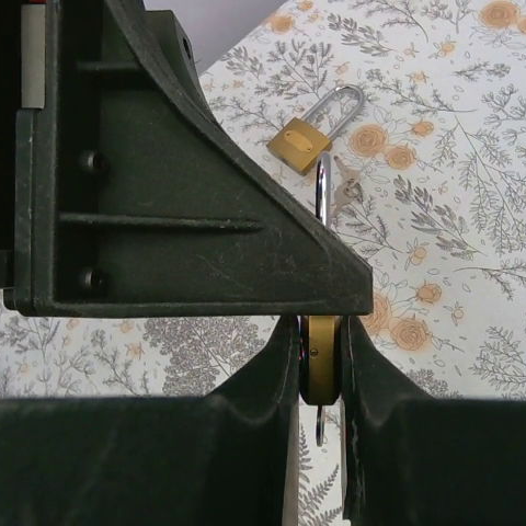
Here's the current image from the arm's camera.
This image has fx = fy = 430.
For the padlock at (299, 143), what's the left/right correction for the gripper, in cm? 2.9 cm left
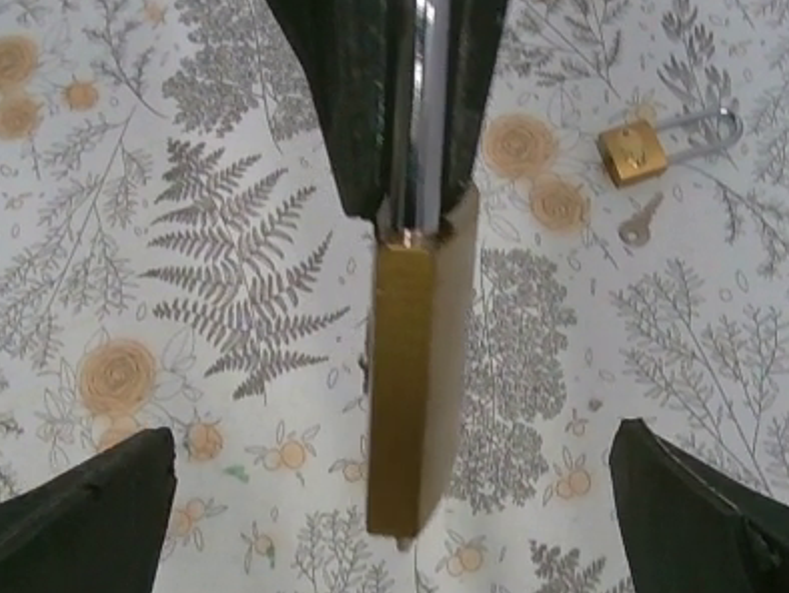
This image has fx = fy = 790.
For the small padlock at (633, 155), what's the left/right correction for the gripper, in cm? 11.8 cm right
